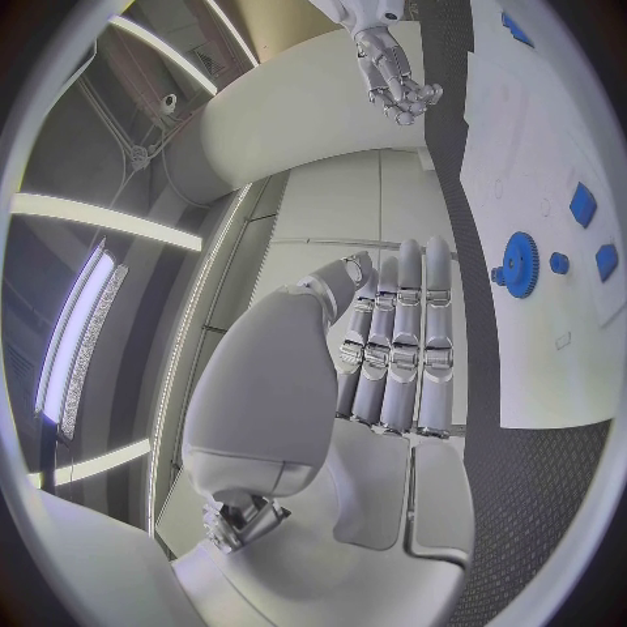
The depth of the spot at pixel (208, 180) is 4.6 feet.
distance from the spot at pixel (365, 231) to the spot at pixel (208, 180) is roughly 5.1 feet
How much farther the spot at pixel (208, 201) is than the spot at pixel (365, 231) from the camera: 1.5 feet.
